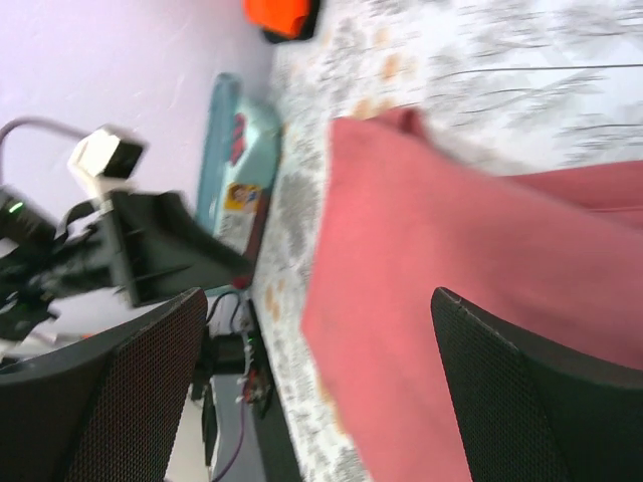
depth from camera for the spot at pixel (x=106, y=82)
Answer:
63.6 centimetres
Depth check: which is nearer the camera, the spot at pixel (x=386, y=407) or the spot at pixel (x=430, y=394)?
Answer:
The spot at pixel (x=430, y=394)
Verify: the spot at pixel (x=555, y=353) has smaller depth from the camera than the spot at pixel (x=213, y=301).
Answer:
Yes
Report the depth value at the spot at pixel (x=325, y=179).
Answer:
40.9 centimetres
